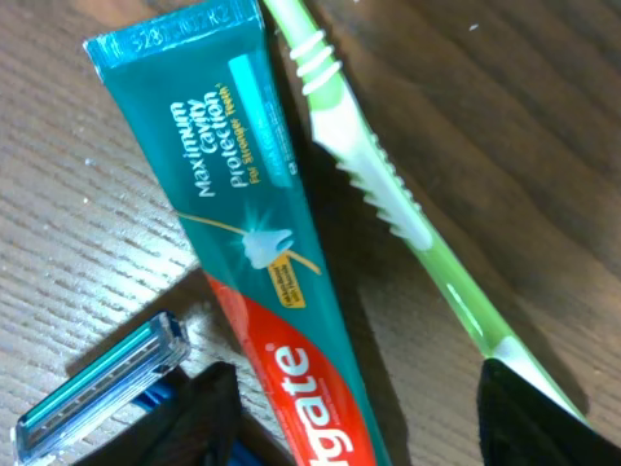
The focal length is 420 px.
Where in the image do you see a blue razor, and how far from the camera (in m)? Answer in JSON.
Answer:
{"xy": [100, 386], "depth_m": 0.090}

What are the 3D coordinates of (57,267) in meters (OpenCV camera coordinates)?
(-0.058, 0.008, 0.102)

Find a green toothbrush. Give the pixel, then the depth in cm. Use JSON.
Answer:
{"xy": [382, 181], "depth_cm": 8.9}

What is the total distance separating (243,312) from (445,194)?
5.5 cm

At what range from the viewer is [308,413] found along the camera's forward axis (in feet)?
0.29

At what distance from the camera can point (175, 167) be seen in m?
0.09

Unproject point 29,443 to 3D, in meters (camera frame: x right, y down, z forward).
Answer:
(-0.058, 0.044, 0.092)

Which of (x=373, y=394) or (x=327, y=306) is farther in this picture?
(x=373, y=394)

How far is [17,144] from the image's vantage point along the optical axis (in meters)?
0.10

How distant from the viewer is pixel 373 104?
0.315 ft

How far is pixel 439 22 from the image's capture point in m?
0.09

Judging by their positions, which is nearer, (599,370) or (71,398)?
(71,398)

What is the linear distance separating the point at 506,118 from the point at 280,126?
0.180ft

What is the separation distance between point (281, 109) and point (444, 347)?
0.241ft

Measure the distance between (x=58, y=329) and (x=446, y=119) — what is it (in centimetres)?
10.5

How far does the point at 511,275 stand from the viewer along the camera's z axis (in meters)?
0.11

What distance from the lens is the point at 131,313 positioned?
0.344ft

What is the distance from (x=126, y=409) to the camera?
0.362 ft
